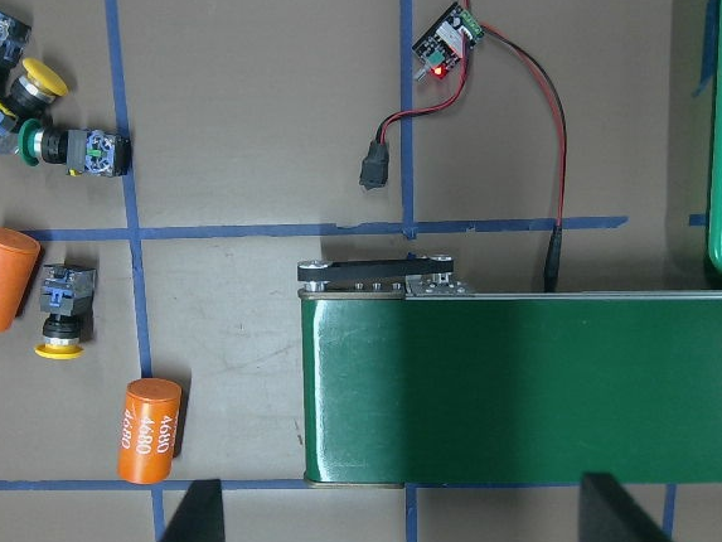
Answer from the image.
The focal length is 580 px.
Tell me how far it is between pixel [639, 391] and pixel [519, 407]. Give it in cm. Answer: 9
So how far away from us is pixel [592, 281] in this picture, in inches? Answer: 20
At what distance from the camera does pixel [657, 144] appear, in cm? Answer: 49
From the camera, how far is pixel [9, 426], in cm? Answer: 54
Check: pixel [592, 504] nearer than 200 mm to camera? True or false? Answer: True.
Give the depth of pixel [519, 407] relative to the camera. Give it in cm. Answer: 45
